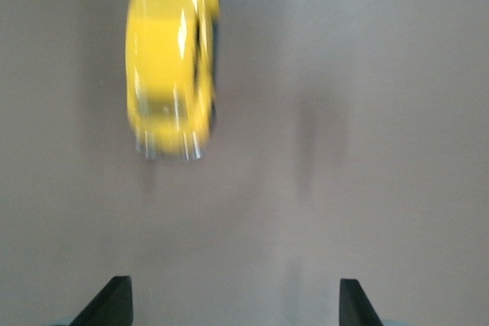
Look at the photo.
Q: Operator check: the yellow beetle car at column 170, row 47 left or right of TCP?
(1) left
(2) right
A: (1)
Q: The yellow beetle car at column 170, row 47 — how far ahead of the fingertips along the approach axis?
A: 0.5 centimetres
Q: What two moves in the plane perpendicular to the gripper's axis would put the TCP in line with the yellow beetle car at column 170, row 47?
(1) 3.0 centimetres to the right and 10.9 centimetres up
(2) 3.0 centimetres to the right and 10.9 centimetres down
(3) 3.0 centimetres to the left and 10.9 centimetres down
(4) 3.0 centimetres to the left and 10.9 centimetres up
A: (4)
